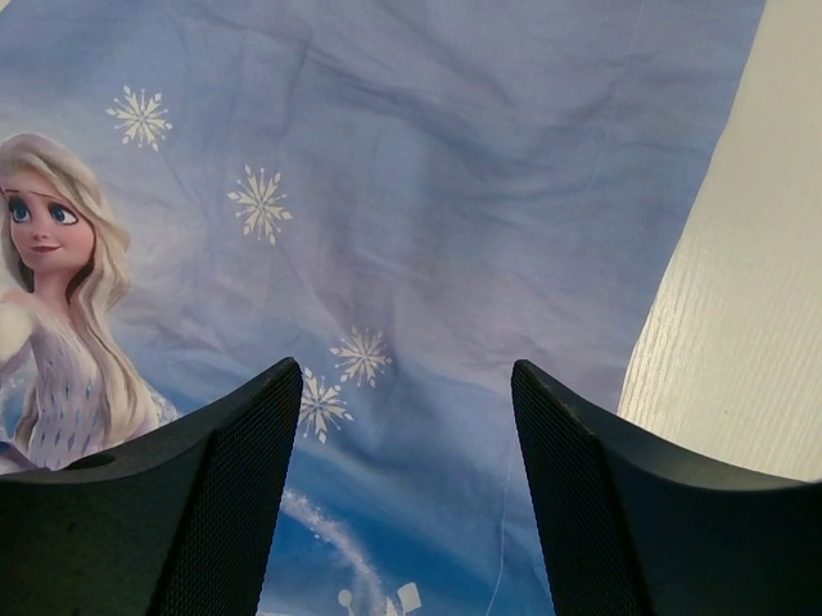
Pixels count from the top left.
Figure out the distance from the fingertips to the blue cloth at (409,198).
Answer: 13.4 cm
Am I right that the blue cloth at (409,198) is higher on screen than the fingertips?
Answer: yes
